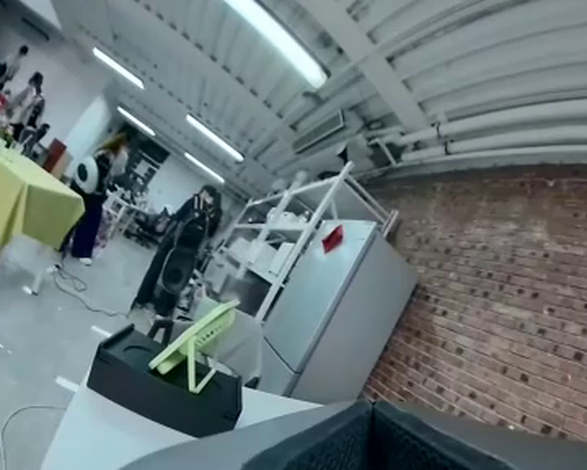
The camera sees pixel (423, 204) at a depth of 1.9 m.
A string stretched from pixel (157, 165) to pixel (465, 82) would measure 5.5 m.
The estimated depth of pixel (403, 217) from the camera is 2.0 m.
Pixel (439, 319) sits 1.2 m from the camera.
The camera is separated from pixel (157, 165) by 5.2 m.
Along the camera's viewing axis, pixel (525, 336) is 0.7 m out.
